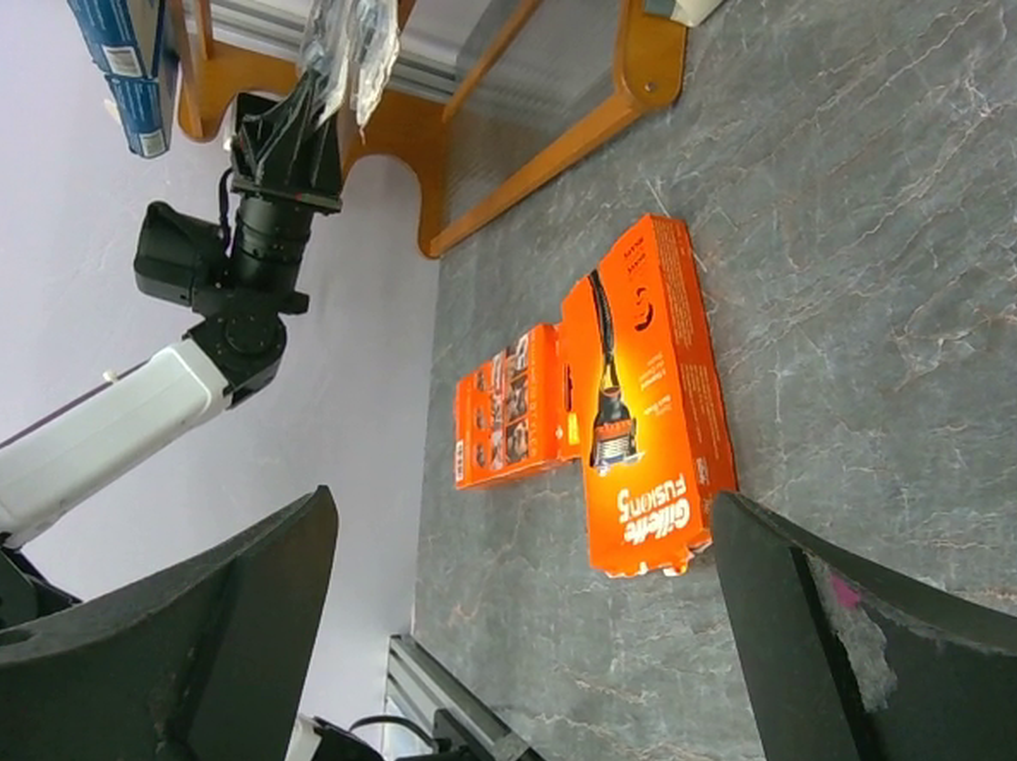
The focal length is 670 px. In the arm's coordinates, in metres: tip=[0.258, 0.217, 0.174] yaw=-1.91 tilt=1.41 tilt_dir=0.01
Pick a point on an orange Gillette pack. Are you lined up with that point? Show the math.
Orange Gillette pack: at (647, 412)
Going straight down, the gripper lands at: (973, 540)
Gap right in the image ≈ -0.136 m
Gap up in the image ≈ 0.081 m
Image right, in the arm's axes = (cos(yaw), sin(yaw)) = (cos(-1.91), sin(-1.91)) = (-0.333, -0.943)
Image up, in the arm's axes = (-sin(yaw), cos(yaw)) = (0.943, -0.333)
Move = gap right × image right + gap up × image up = -0.136 × (-0.333, -0.943) + 0.081 × (0.943, -0.333) = (0.122, 0.101) m
Goal = tip + move = (0.258, 0.217) + (0.122, 0.101) = (0.380, 0.318) m
Distance to move = √(0.122² + 0.101²) = 0.158 m
Lined up (within 0.02 m)? 0.158 ≥ 0.02, so no
